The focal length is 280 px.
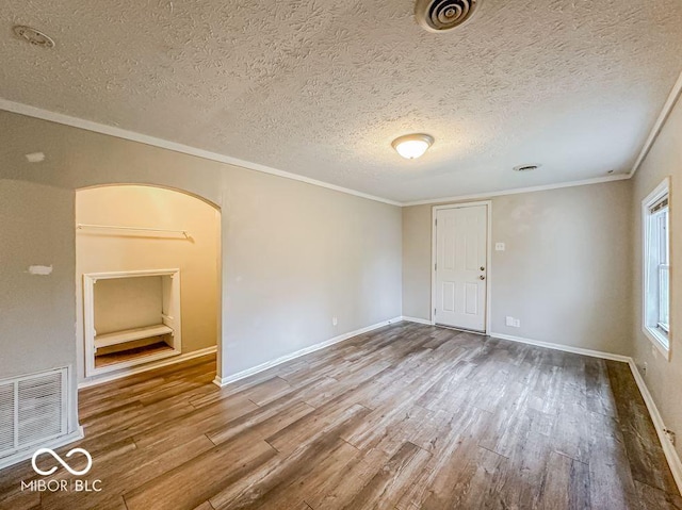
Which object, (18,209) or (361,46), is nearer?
(361,46)

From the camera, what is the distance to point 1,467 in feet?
5.79

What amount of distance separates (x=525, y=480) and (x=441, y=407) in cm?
84

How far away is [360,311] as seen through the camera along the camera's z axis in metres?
4.70

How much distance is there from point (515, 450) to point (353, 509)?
1.24 metres

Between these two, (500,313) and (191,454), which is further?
(500,313)

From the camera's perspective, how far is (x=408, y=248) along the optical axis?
5527 millimetres

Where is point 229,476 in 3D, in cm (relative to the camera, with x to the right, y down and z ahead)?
(-69, 137, 172)

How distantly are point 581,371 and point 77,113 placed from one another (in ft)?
17.6

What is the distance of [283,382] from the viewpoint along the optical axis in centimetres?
295

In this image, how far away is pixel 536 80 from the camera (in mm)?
1594

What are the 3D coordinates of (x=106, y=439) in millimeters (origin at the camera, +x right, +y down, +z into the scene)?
(-1736, 1362, 2053)

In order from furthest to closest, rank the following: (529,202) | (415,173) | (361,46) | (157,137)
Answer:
(529,202)
(415,173)
(157,137)
(361,46)

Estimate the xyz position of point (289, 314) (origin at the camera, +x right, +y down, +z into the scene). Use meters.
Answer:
(-0.67, 0.77, 3.58)

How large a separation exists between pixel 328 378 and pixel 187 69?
2903 mm

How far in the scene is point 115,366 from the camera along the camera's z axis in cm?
309

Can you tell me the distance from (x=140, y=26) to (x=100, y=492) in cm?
246

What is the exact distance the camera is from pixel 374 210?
4.97m

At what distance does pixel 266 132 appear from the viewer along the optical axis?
2.32 metres

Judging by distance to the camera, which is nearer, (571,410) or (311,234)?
(571,410)

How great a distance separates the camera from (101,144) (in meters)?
2.18

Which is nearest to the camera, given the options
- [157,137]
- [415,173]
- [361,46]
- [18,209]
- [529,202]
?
[361,46]

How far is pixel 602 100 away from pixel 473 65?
1.04 metres
